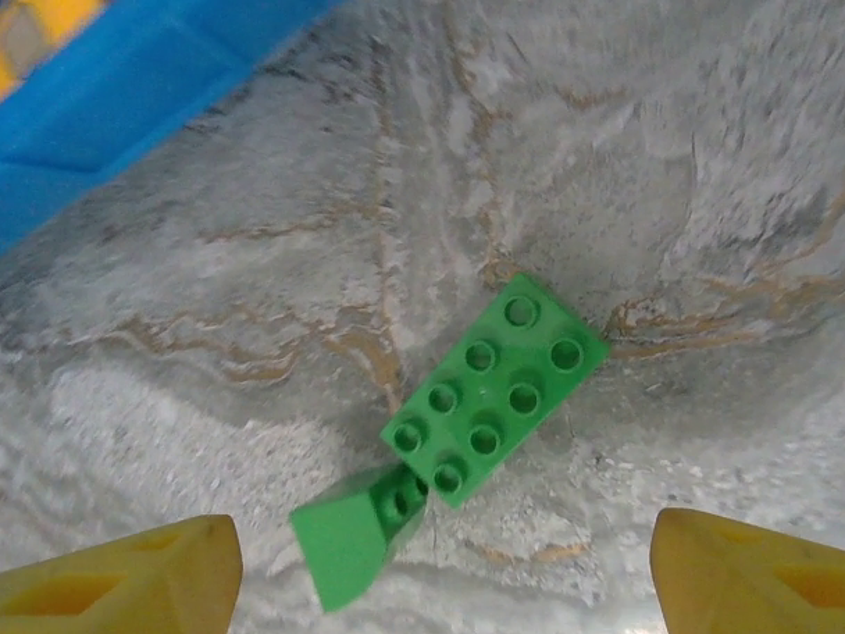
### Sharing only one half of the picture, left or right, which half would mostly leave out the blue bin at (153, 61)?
Right

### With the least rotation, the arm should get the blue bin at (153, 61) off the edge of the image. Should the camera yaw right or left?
Right

